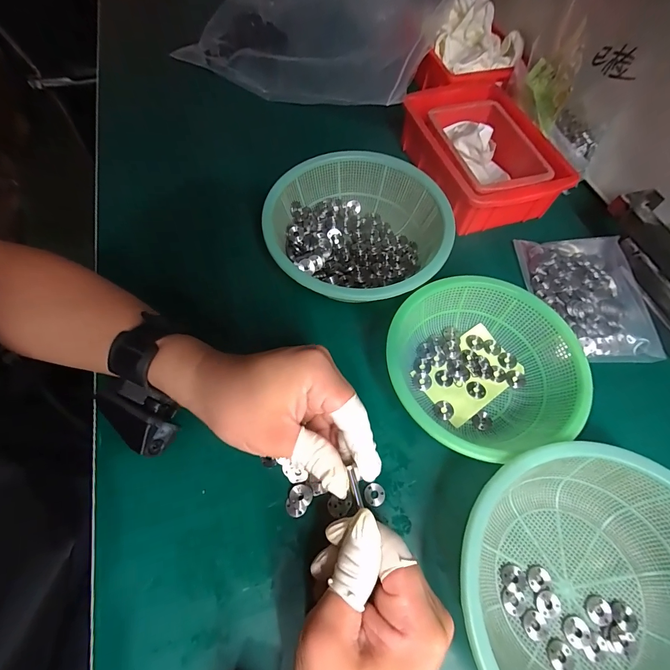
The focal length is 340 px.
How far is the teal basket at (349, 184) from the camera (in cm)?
36.4
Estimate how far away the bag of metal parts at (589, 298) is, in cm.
36.7
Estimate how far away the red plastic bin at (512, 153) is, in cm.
43.0
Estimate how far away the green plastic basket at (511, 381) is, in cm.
30.4
